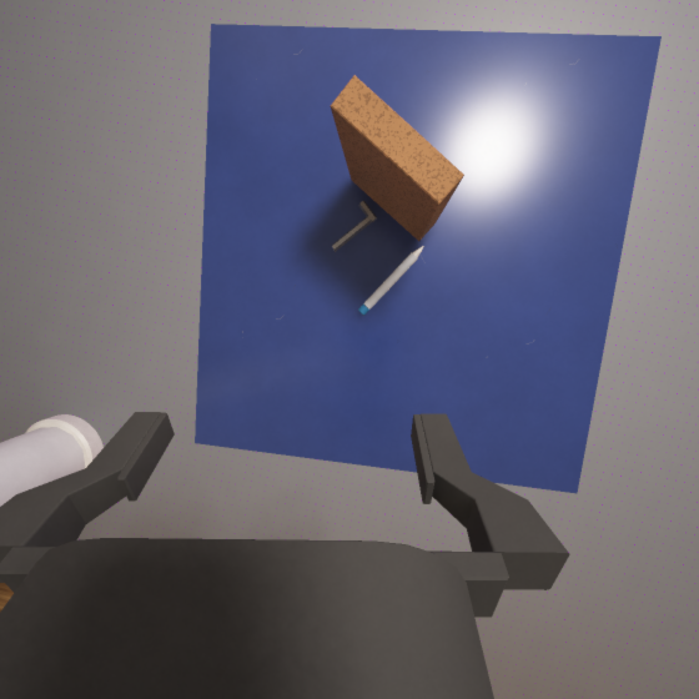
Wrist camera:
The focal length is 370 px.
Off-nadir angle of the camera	9°
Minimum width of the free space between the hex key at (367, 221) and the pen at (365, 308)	4.8 cm
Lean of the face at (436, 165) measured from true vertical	90°
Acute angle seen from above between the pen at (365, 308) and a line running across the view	47°
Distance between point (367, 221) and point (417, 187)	13.4 cm
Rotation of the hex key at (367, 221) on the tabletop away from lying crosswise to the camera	37°
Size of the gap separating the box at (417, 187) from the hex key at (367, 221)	0.6 cm
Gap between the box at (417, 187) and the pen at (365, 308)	0.6 cm
